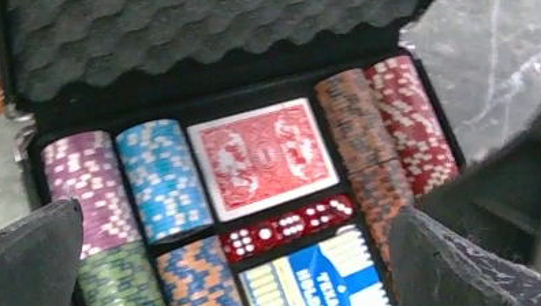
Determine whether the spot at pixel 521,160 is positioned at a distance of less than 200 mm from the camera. No
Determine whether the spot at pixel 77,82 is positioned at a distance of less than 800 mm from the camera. Yes
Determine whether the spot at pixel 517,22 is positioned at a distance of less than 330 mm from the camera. No
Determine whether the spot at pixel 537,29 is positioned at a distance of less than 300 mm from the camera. No
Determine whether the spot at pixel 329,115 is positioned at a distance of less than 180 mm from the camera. No
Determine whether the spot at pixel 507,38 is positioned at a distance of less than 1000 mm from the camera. Yes
